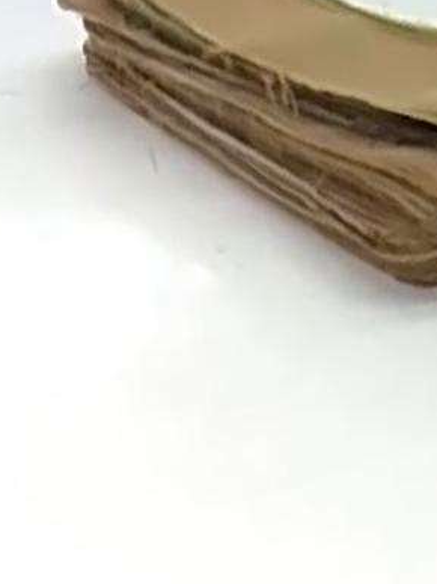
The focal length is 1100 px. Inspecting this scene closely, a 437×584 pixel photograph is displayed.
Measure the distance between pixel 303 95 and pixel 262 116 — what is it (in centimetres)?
1.8

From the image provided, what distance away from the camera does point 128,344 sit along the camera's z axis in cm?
40.0

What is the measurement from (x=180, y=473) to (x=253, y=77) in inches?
6.00

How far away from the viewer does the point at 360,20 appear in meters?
0.452

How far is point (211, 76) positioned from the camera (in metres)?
0.432

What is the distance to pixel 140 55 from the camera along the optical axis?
0.446m

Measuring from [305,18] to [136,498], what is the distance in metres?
0.203

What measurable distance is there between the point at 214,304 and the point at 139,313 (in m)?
0.028

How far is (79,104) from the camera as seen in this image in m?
0.475

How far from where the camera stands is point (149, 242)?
16.31 inches

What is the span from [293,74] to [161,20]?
0.190 feet

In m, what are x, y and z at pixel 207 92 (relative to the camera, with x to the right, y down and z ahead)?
(-0.005, -0.079, 0.436)

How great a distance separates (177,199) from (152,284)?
42mm

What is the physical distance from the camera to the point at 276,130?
420 mm

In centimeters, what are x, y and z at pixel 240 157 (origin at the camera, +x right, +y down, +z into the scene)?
(0.8, -5.3, 43.5)

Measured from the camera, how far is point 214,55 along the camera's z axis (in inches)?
16.79

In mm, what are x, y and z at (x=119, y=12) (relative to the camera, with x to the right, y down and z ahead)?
(-40, -113, 447)

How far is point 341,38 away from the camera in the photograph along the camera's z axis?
1.445ft
